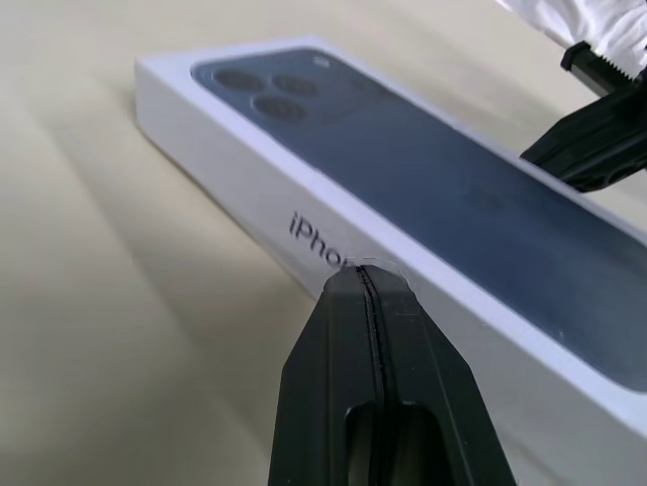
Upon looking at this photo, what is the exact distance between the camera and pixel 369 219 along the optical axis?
0.100 meters

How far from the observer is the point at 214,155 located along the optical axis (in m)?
0.120

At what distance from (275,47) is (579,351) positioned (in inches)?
5.87

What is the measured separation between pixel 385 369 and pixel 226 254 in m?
0.068

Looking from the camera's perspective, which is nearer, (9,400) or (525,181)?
(9,400)

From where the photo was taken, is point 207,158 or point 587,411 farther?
point 207,158

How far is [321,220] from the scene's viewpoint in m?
0.103

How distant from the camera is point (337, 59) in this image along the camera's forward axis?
17.0 centimetres

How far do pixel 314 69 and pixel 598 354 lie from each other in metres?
0.135

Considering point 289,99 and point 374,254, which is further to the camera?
point 289,99

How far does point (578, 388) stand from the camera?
0.081 m

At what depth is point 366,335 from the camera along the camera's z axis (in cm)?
6.7

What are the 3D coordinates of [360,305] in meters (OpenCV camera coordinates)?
(0.006, 0.011, 0.076)

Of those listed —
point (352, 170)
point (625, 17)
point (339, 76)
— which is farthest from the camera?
point (625, 17)

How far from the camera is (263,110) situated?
0.125 m

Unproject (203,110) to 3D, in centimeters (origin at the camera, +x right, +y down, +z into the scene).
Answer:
(-3.6, -4.0, 11.7)

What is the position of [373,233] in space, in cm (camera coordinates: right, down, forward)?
(1.2, -0.3, 9.7)

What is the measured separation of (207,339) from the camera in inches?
3.96

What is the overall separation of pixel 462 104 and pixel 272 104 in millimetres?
166

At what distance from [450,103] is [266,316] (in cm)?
19.8

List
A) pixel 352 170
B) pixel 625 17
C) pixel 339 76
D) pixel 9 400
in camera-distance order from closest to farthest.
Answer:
1. pixel 9 400
2. pixel 352 170
3. pixel 339 76
4. pixel 625 17

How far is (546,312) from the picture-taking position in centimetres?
9.3

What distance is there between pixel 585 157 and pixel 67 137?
0.191m
